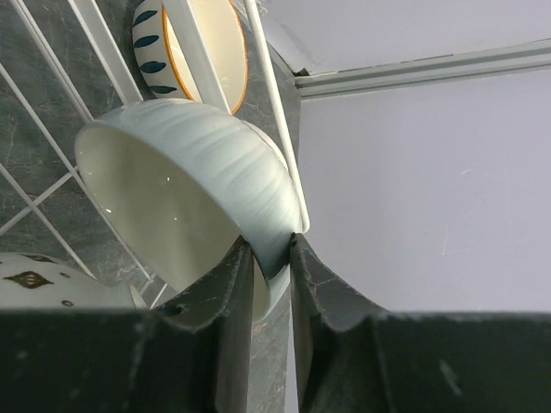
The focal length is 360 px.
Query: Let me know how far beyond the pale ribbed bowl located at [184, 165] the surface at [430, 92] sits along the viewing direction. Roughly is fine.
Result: 18 inches
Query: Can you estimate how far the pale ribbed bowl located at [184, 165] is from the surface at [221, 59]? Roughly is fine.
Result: 9 inches
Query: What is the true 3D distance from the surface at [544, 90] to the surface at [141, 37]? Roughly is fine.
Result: 21 inches
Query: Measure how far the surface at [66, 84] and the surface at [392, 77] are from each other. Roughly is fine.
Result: 20 inches
